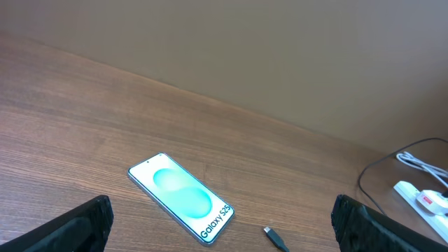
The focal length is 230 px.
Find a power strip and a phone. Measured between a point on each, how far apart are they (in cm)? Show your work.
Power strip: at (408, 196), depth ~ 55.0 cm
Phone: at (194, 206), depth ~ 30.2 cm
Gap across the image ~ 49.4 cm
Depth gap = 55.0 - 30.2 = 24.8 cm
Straight-line distance = sqrt(gap across the image**2 + depth gap**2) = sqrt(49.4**2 + 24.8**2) = 55.3 cm
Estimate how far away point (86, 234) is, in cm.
7.8
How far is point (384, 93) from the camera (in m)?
0.666
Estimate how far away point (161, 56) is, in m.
0.563
